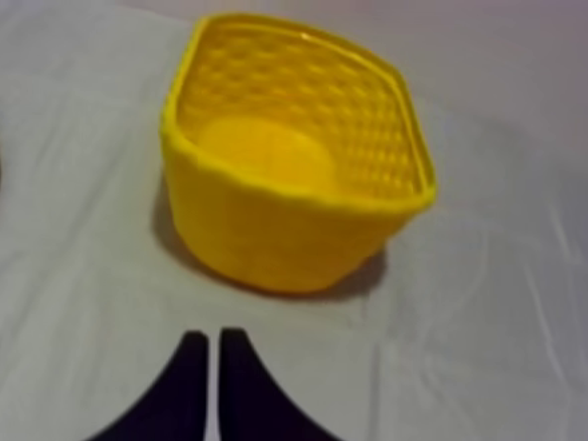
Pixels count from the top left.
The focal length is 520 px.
Would you say the yellow basket is wider than 0.2 m? Reply YES or NO. NO
